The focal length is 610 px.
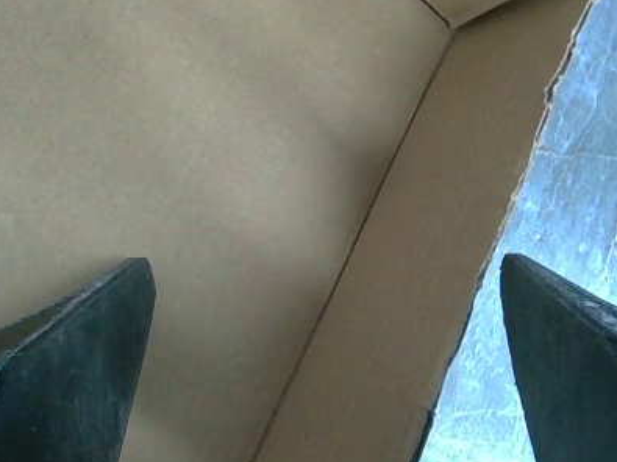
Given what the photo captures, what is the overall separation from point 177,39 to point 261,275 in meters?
0.067

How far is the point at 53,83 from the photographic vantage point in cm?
14.7

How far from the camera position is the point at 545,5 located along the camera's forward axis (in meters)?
0.167

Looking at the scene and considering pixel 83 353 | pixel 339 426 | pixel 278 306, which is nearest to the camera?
pixel 83 353

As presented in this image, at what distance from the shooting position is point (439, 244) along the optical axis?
5.98 inches

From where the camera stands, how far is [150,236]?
15.5 centimetres

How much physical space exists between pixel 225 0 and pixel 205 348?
0.095 meters

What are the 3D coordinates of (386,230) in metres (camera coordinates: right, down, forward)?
(0.022, 0.000, 0.173)

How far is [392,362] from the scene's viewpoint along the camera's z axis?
0.144 metres

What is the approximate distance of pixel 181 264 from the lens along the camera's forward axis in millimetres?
158

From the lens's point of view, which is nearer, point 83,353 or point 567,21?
point 83,353

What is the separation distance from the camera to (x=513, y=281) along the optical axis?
13.7 cm

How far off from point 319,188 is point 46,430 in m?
0.100

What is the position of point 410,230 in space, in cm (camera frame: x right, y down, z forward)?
(2.7, 0.0, 16.4)

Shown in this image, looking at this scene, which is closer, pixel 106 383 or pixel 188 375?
pixel 106 383

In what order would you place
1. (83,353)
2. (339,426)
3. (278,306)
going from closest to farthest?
1. (83,353)
2. (339,426)
3. (278,306)

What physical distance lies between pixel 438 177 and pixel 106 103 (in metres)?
0.089

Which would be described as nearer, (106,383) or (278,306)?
(106,383)

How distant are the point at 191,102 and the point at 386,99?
62mm

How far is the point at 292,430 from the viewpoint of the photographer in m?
0.159

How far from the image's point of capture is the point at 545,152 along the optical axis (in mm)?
219

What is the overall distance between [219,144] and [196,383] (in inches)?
2.46

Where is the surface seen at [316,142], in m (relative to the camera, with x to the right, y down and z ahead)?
(0.002, -0.026, 0.177)
